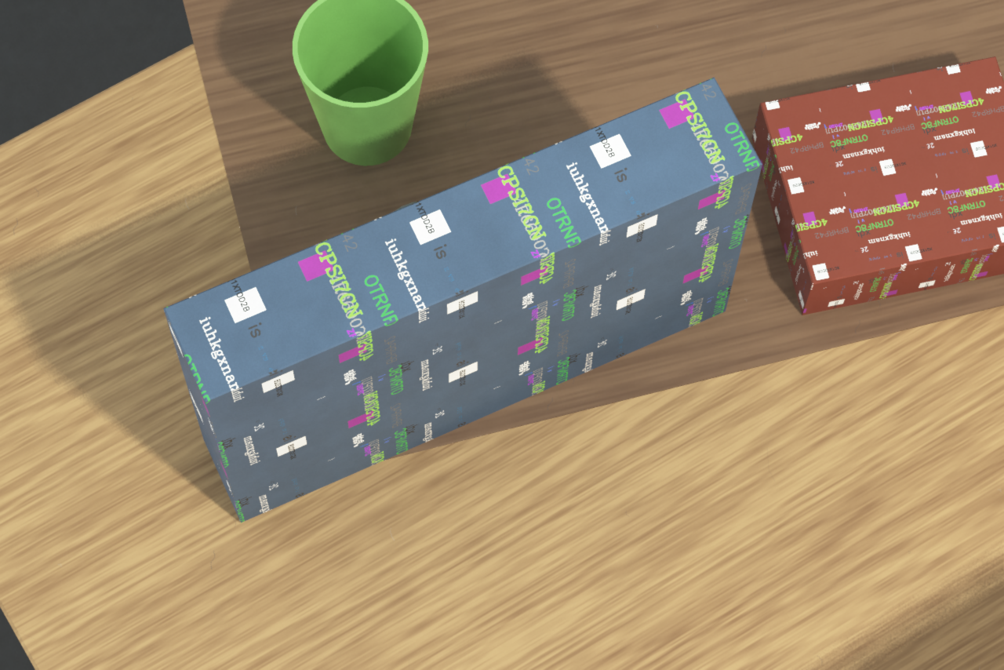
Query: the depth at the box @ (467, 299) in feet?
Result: 4.2
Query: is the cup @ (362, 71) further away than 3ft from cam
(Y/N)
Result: Y
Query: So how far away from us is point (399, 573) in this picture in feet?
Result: 4.7
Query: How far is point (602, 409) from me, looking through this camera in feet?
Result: 4.8
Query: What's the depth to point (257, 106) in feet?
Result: 5.0
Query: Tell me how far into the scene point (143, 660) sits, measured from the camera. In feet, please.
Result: 4.6
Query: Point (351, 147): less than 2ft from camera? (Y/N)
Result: N
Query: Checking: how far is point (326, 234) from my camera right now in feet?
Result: 4.9
